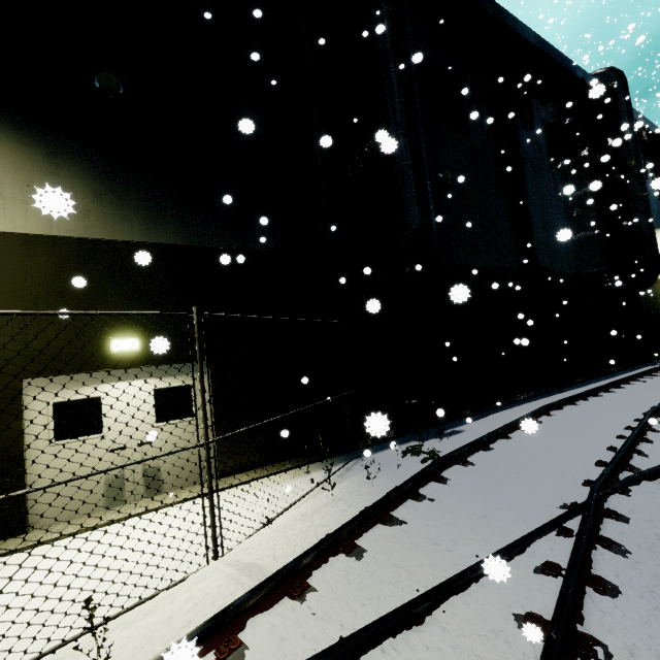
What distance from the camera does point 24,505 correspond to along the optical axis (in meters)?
5.34

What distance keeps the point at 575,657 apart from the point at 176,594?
11.3 ft

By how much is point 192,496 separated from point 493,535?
512 cm

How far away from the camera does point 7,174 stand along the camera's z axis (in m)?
5.71

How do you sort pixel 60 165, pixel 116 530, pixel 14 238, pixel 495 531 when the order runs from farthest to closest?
pixel 60 165, pixel 14 238, pixel 116 530, pixel 495 531

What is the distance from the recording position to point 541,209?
15.3 meters

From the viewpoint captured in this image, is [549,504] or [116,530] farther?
[116,530]

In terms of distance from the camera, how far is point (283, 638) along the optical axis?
8.57 feet

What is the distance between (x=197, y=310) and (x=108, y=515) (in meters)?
4.37

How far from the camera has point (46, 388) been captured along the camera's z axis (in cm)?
571

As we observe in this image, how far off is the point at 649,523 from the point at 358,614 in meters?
3.28

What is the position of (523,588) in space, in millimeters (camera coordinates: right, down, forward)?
(1635, 2185, 2791)

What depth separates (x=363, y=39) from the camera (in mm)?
10594

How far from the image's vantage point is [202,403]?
4.02 m

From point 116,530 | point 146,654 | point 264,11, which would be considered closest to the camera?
point 146,654

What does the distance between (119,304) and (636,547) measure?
26.6ft

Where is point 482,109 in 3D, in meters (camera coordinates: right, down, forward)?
(6.31, -9.14, 13.70)

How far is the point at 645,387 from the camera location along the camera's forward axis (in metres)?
11.4

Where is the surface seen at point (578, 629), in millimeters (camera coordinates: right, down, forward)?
(1763, 2129, 2346)

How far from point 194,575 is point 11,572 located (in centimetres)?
287

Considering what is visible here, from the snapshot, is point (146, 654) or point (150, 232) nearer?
point (146, 654)

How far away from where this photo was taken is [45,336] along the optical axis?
5.72 m

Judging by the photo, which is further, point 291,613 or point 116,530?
point 116,530
